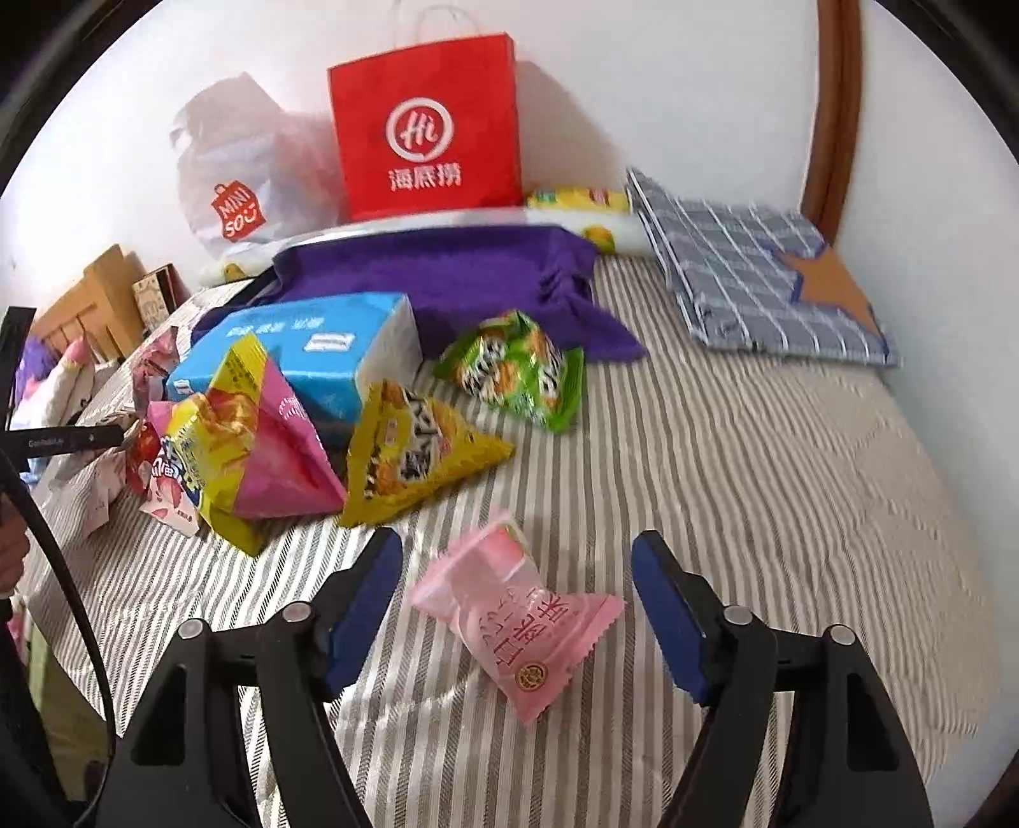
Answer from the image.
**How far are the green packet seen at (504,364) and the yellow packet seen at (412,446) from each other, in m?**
Somewhere around 0.078 m.

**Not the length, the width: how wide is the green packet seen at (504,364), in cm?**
roughly 5.1 cm

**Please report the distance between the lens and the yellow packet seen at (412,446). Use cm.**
I'd estimate 15.6 cm.

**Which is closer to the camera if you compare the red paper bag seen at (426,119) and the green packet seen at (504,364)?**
Going with the green packet.

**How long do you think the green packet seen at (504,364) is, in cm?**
Maybe 7.5 cm.

